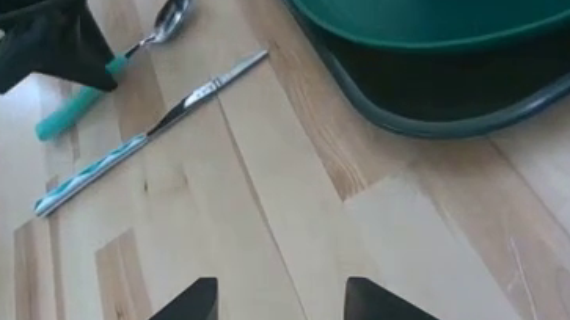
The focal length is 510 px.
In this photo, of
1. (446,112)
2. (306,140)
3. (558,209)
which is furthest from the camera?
(306,140)

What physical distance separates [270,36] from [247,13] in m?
0.04

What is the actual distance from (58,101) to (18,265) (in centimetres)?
16.9

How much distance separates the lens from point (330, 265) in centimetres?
26.8

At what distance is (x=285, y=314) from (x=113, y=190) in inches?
7.25

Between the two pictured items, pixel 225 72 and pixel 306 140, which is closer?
pixel 306 140

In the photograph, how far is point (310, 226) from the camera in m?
0.28

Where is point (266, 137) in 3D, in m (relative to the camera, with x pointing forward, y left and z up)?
(0.332, 0.013, 0.014)

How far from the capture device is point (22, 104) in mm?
518

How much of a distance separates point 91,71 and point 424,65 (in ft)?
0.85

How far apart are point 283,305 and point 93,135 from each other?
0.25 meters

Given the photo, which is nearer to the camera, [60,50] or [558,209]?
[558,209]

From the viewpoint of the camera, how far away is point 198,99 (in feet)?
1.24

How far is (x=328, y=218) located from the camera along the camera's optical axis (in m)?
0.28

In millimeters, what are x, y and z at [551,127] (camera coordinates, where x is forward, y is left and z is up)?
(251, -123, 14)

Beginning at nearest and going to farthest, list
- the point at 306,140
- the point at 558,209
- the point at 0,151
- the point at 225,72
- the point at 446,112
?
the point at 558,209 < the point at 446,112 < the point at 306,140 < the point at 225,72 < the point at 0,151

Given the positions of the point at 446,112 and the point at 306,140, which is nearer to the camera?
the point at 446,112

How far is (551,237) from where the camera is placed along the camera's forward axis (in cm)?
22.8

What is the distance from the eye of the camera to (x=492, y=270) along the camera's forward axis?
0.23 metres

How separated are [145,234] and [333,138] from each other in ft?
0.48

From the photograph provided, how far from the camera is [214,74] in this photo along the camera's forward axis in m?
0.39

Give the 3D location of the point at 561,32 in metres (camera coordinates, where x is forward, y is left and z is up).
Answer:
(0.253, -0.126, 0.058)

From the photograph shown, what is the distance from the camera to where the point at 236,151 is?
33.9 centimetres
